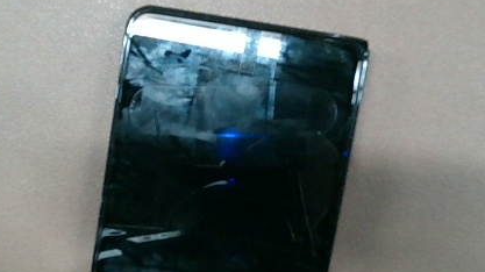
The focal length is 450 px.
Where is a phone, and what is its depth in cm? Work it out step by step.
Position in the image: (226, 207)
Endpoints: (100, 209), (333, 243)
Size in pixels = √((333 − 100)² + (243 − 209)²) = 235 px
Actual size ≈ 7.2 cm
Depth = focal length × actual size / size in pixels = 450 × 7.2 / 235 = 13.8 cm
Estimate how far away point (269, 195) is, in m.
0.135
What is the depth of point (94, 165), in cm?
14.7
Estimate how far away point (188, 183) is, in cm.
13.6
